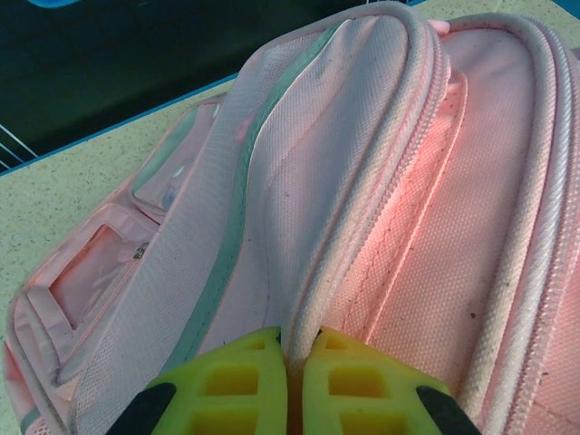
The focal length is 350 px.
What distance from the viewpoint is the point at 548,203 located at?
0.085m

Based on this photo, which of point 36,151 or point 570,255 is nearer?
point 570,255

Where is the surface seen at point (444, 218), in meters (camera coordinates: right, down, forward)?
(0.042, 0.000, 0.095)

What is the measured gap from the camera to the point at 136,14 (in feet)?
1.242

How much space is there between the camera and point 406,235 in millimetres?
95

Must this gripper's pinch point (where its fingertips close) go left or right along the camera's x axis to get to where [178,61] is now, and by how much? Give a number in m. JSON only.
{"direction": "left", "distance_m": 0.143}

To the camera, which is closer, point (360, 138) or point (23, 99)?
point (360, 138)

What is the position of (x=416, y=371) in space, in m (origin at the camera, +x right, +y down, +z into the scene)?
(0.024, 0.029, 0.067)

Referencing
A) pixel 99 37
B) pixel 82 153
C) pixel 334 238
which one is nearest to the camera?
pixel 334 238

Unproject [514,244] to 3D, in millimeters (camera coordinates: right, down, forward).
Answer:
(54, 7, 84)

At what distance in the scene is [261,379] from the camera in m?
0.066

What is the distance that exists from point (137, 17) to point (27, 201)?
249 millimetres

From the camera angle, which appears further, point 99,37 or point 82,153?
point 82,153

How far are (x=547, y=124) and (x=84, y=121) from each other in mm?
501

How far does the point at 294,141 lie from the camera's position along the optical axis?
0.105 meters

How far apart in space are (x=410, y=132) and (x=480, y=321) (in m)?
0.048

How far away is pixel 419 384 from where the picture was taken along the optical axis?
0.062 m

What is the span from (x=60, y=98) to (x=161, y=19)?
0.501 ft

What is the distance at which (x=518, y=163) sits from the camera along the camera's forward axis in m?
0.094

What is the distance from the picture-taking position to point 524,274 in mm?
81

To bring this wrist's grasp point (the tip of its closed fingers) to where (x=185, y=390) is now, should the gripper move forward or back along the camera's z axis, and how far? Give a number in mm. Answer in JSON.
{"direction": "back", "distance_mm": 32}

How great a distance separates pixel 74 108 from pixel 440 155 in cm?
46.6

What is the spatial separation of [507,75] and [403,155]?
0.054 m

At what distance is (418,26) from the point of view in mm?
93

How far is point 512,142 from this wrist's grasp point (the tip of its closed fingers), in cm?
8.2

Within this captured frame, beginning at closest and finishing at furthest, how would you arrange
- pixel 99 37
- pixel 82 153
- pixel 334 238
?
pixel 334 238, pixel 99 37, pixel 82 153

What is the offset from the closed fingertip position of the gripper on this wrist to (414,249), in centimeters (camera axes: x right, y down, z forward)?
(3.2, -2.6, 0.1)
